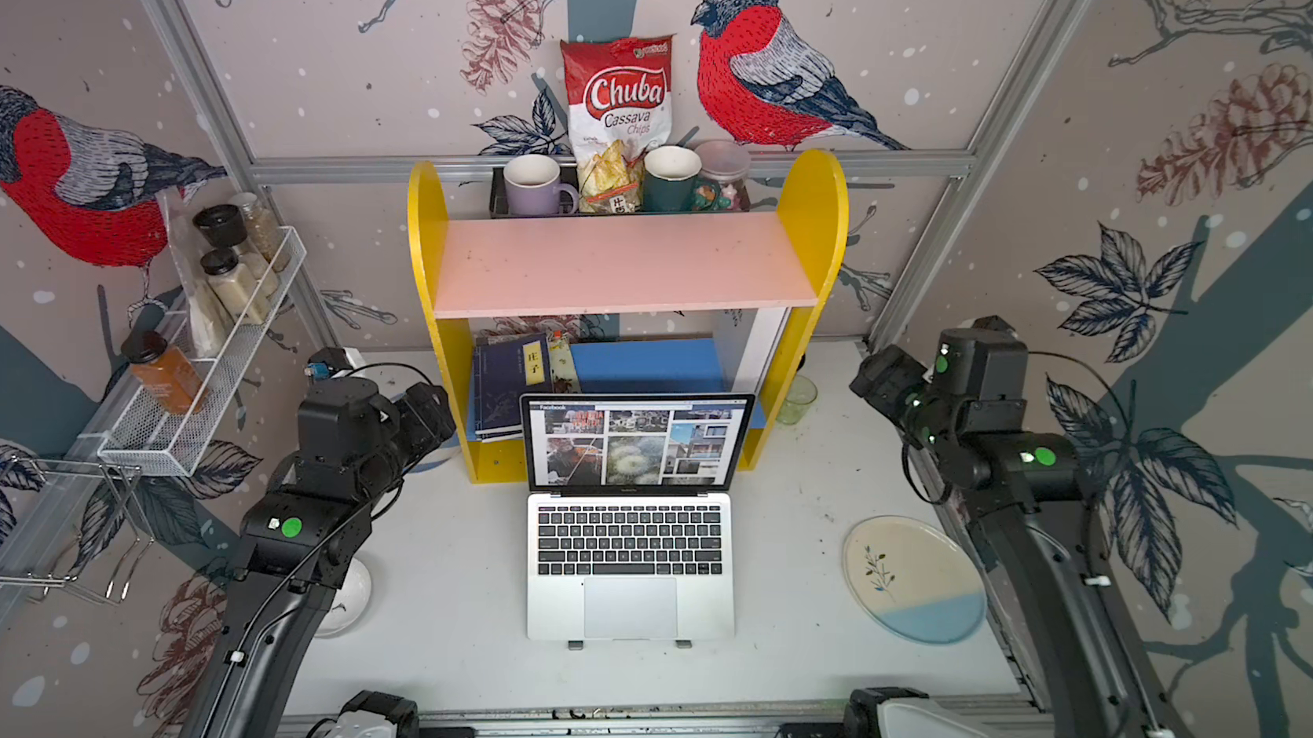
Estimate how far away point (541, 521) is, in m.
0.854
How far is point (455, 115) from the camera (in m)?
0.913
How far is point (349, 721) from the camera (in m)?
0.619
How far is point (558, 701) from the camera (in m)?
0.811
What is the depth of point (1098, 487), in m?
0.755
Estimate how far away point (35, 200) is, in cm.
61.1
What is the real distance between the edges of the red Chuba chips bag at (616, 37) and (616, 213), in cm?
23.6
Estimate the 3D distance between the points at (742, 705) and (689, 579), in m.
0.186
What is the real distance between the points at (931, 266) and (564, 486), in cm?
82.7
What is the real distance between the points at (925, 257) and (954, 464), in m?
0.752
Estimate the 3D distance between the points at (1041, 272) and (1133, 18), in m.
0.312
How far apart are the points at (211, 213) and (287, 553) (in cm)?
60.7
